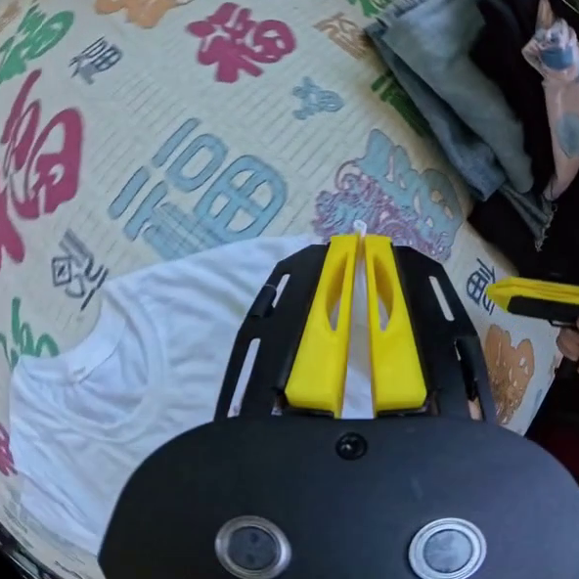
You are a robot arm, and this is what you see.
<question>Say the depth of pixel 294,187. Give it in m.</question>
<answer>I'd estimate 0.271 m.</answer>
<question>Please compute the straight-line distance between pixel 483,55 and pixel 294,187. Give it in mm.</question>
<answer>Somewhere around 297 mm.</answer>
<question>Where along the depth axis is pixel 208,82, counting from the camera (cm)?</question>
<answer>It's about 24.7 cm away.</answer>
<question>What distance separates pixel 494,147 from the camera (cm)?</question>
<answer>It's 23.6 cm away.</answer>
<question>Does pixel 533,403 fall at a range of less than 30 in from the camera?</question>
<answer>yes</answer>
